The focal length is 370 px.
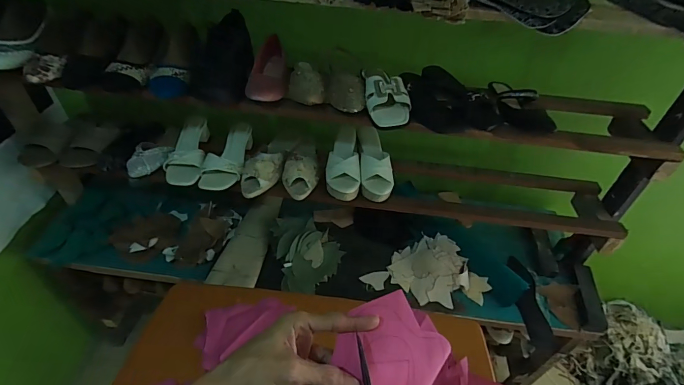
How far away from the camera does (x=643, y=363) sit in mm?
1430

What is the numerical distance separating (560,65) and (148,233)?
1.23m

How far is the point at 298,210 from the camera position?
1190mm

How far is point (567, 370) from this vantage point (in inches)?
57.38

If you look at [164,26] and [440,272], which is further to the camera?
[440,272]

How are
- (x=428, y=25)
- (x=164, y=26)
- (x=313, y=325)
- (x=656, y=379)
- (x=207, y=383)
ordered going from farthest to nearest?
(x=656, y=379) > (x=428, y=25) > (x=164, y=26) > (x=313, y=325) > (x=207, y=383)

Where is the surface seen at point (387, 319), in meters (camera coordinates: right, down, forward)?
(0.048, 0.135, 0.394)

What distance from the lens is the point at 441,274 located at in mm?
1001

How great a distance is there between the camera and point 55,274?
103.1cm

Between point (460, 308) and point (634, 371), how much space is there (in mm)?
935

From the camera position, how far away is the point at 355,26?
1.01 meters

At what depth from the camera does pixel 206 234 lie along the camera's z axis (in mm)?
1046

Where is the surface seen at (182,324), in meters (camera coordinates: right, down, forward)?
(-0.327, 0.270, 0.764)

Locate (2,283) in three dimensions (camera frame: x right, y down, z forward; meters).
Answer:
(-0.867, 0.233, 0.952)

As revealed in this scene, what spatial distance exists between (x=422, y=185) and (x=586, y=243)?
51.3cm

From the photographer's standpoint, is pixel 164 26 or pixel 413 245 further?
pixel 413 245

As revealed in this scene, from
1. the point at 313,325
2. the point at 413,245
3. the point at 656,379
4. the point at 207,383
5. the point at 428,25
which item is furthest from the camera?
the point at 656,379

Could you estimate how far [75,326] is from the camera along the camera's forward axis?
47.63 inches

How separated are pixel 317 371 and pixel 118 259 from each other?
897mm

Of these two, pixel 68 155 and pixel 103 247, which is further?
pixel 103 247

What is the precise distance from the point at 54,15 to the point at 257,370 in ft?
3.08

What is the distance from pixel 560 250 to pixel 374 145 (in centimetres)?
64.4

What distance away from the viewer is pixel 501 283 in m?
1.00
